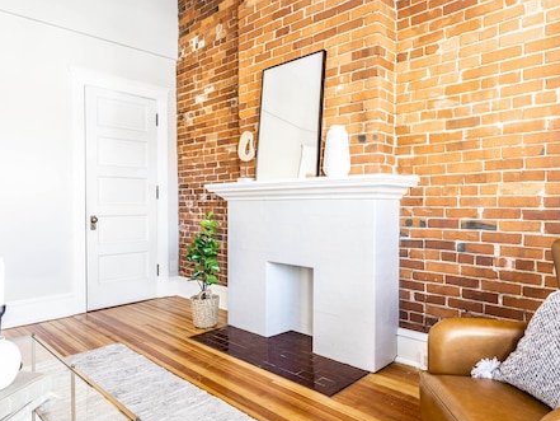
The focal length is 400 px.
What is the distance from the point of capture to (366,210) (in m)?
2.44

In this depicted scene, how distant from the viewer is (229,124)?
3984mm

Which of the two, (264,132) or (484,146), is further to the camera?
(264,132)

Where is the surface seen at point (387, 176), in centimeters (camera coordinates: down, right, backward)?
(-20, 64, -231)

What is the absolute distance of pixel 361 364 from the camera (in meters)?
2.50

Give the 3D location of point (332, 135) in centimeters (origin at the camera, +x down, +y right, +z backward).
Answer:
(-49, 35, -263)

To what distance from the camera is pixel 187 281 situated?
14.6 feet

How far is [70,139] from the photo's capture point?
3912mm

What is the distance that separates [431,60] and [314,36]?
2.89 ft

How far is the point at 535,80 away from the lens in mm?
2085

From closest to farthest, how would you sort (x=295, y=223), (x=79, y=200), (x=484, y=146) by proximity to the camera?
(x=484, y=146), (x=295, y=223), (x=79, y=200)

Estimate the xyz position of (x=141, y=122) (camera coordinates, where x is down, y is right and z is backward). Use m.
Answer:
(-0.94, -1.48, -4.40)

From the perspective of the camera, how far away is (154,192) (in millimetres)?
4500

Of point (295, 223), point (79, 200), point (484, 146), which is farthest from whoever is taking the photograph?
point (79, 200)

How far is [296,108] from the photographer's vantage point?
120 inches

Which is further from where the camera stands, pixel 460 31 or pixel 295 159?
pixel 295 159

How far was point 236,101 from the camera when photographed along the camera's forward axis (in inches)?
154

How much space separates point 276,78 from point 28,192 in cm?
243

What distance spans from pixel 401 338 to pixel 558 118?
1596mm

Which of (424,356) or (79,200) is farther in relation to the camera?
(79,200)

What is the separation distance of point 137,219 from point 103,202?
1.30 feet

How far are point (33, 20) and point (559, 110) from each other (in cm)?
416

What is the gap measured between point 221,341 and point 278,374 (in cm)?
74
